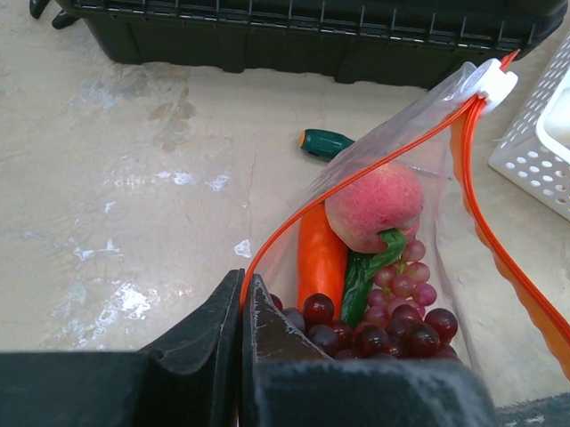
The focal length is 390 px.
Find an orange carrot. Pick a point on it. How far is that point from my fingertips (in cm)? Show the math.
Where the fingertips would meet: pixel (245, 278), depth ≈ 14.8 cm
Orange carrot: pixel (321, 259), depth ≈ 29.7 cm
Forward = object depth - fingertip depth = 29.7 - 14.8 = 14.9 cm
Right of the fingertips ≈ 5.1 cm
Down from the fingertips ≈ 1.0 cm
Distance = √(forward² + right² + down²) = √(14.9² + 5.1² + 1.0²) = 15.8 cm
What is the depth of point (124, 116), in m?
0.386
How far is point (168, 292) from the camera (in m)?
0.349
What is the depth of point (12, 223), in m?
0.354
